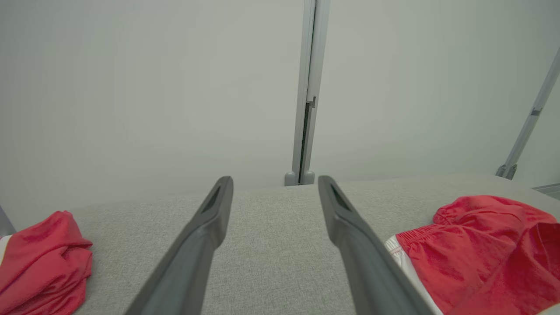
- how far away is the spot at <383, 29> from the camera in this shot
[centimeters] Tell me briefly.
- Around 63.6 centimeters.
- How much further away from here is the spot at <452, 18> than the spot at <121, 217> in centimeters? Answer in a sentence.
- That's about 31.2 centimeters.
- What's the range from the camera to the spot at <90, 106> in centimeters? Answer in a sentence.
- It's about 56.9 centimeters away.
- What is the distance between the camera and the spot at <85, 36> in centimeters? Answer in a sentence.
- That's 50.0 centimeters.
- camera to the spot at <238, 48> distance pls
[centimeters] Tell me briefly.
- 58.5 centimeters, roughly.
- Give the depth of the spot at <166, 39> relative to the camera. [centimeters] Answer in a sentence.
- The depth is 54.1 centimeters.
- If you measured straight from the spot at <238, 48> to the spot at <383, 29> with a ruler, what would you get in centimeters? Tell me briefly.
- About 43.7 centimeters, straight-line.
